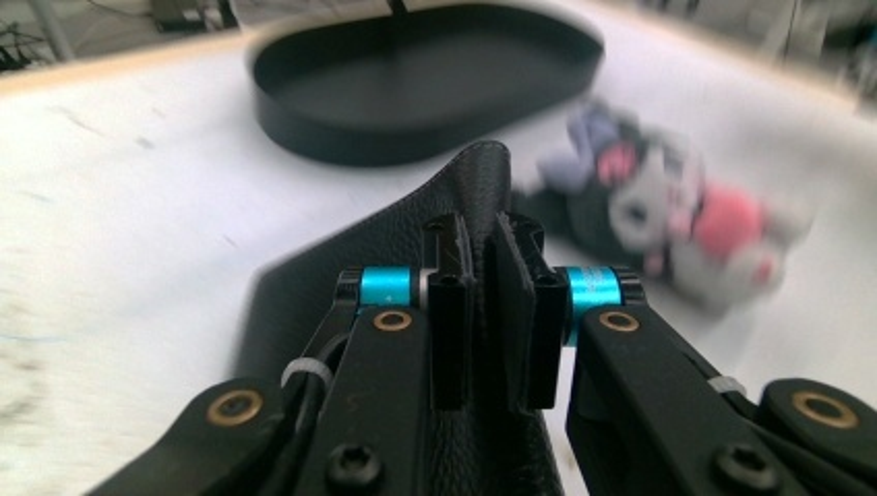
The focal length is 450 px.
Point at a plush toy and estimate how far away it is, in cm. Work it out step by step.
Position in the image: (629, 197)
Edges: (557, 153), (780, 280)
Size in pixels = √((780 - 557)² + (280 - 153)²) = 257 px
Real size ≈ 11.0 cm
Depth = focal length × real size / size in pixels = 450 × 11.0 / 257 = 19.3 cm
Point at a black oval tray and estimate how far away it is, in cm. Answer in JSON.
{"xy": [385, 87], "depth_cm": 33.8}
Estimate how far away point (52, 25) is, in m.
1.310
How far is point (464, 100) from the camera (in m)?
0.339
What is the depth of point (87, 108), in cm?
27.6
